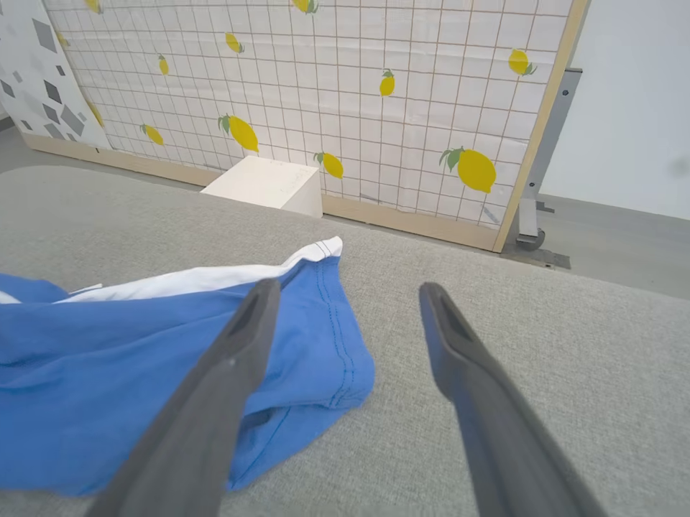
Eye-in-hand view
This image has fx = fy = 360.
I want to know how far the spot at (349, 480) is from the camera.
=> 7.1 inches
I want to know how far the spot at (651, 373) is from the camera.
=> 9.0 inches
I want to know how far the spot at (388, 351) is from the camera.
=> 9.4 inches
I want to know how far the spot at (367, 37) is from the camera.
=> 26.0 inches
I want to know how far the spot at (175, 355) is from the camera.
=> 8.3 inches
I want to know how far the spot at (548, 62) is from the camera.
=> 22.8 inches
